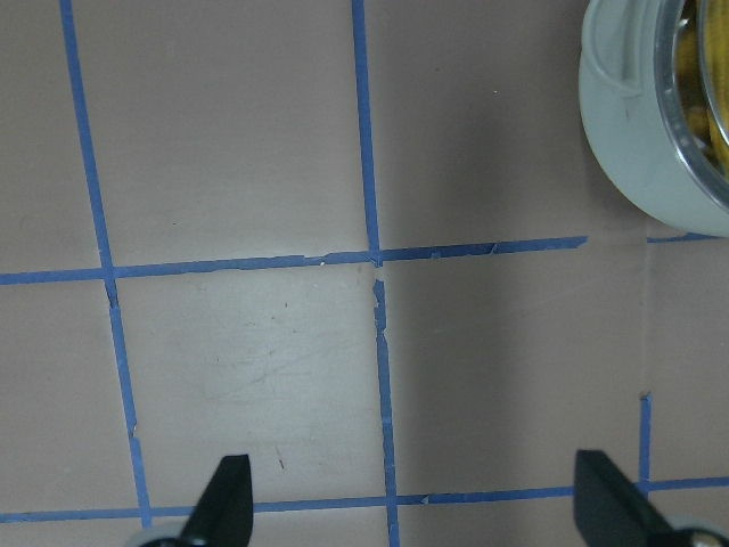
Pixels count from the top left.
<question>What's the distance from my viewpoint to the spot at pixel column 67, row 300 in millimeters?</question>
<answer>477 mm.</answer>
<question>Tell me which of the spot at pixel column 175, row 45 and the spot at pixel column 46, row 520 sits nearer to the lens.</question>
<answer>The spot at pixel column 175, row 45.</answer>
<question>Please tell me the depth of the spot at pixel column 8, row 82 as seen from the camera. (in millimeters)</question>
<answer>442 mm.</answer>
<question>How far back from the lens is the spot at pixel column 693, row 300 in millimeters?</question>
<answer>466 mm.</answer>
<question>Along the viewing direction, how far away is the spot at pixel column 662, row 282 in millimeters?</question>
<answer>463 mm.</answer>
